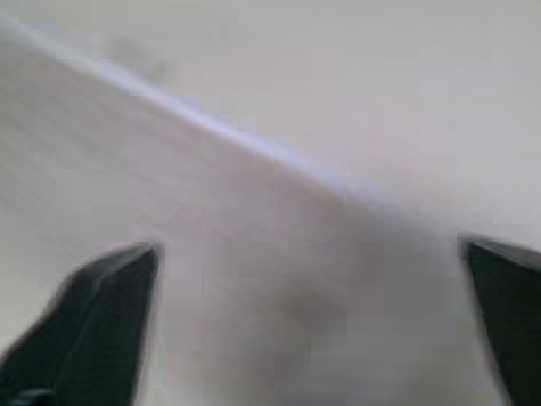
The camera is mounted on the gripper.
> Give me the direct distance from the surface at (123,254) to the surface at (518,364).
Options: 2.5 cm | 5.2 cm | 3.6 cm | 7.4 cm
7.4 cm
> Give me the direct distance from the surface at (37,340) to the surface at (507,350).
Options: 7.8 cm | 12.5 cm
7.8 cm
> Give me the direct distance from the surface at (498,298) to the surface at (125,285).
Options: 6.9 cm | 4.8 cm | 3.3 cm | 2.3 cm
6.9 cm
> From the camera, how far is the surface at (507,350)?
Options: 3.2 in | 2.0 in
3.2 in
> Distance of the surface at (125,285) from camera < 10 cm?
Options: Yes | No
Yes
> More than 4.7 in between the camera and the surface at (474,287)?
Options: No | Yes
No
